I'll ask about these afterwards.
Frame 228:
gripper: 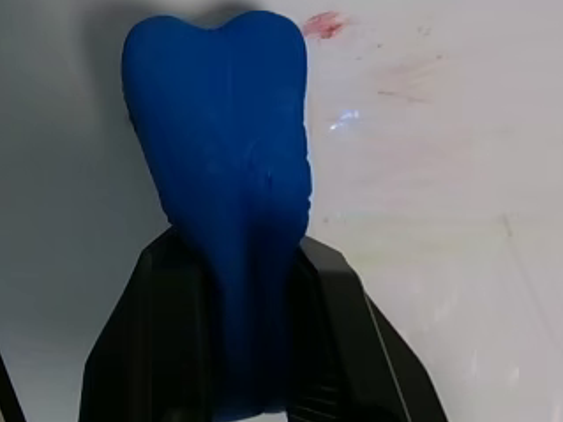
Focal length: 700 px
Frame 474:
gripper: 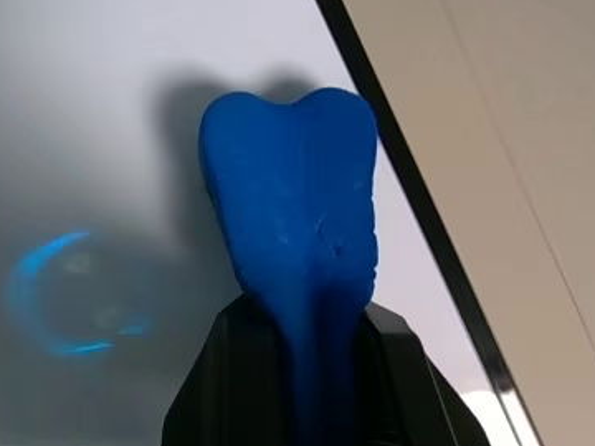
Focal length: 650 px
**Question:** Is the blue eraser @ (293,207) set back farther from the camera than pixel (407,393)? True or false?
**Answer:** true

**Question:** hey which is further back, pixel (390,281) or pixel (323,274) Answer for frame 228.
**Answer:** pixel (390,281)

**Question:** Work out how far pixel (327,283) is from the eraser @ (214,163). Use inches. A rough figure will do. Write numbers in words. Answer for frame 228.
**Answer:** one inch

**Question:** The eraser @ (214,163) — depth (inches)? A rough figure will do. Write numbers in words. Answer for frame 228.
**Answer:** five inches

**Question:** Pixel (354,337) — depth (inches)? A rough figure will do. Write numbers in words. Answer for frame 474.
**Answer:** five inches

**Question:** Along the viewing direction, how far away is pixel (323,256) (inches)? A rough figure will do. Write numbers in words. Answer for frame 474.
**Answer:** five inches

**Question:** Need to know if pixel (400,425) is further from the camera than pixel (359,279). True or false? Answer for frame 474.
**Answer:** false

